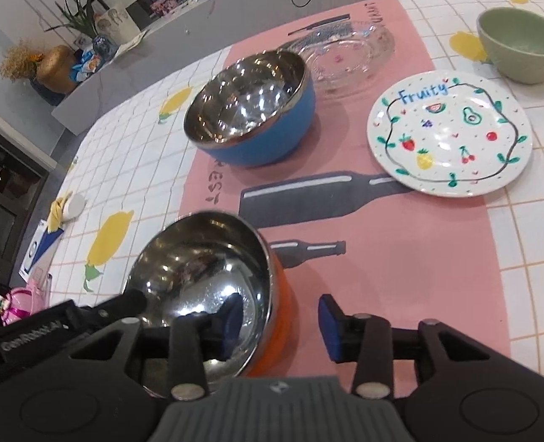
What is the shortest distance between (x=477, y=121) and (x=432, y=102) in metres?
0.046

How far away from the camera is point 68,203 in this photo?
1.437 feet

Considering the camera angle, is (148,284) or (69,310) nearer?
(69,310)

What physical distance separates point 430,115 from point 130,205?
360mm

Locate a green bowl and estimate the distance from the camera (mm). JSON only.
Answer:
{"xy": [522, 46], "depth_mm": 208}

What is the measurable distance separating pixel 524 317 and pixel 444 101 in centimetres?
19.2

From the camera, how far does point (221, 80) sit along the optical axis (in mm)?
296

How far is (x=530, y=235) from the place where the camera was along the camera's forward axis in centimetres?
16.2

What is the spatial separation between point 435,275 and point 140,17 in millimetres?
1955

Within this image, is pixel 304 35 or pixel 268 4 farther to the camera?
pixel 268 4

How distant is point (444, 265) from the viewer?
185mm

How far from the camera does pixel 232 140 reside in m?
0.238

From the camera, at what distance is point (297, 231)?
251 millimetres

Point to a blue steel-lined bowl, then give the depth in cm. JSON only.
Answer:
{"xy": [253, 111], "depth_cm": 29.5}

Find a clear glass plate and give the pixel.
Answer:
(345,56)

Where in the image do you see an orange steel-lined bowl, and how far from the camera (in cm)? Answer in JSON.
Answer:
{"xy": [202, 275], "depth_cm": 19.9}

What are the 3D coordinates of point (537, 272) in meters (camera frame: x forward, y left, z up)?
(0.149, -0.172, -0.033)

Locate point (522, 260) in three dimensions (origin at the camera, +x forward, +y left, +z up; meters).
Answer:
(0.158, -0.164, -0.025)

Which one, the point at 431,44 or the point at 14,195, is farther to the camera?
the point at 14,195

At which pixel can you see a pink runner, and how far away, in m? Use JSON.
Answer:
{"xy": [392, 263], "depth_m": 0.203}

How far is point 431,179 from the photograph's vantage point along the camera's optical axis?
0.208 meters

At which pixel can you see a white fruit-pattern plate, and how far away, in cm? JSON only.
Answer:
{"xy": [450, 132], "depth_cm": 21.9}

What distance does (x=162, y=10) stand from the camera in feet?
4.591
